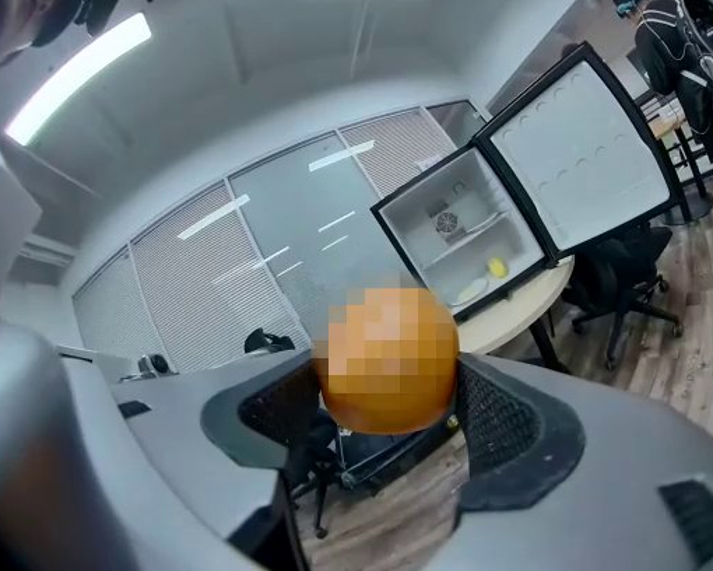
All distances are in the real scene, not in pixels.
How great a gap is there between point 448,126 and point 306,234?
2.254 metres

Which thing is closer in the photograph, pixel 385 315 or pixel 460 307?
pixel 385 315

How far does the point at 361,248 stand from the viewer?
1.673m

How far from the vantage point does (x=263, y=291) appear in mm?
1576

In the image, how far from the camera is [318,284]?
162.1cm

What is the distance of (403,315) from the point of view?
0.087m

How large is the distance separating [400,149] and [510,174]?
67.23 inches

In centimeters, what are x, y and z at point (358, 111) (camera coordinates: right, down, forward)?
(-3.0, -179.9, 176.7)

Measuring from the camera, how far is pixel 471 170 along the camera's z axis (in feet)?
1.986

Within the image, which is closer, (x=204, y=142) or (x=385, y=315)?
(x=385, y=315)

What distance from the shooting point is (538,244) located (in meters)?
0.502

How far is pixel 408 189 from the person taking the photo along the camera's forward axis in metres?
0.594

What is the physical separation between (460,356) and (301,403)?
7.1 cm

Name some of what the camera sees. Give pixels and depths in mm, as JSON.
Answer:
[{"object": "fruit", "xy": [387, 357], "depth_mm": 80}]

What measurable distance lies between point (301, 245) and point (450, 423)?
1560mm

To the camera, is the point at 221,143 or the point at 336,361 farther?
the point at 221,143

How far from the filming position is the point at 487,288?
59.5 cm

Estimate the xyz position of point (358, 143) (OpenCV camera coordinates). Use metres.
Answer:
(-0.012, -1.348, 1.749)
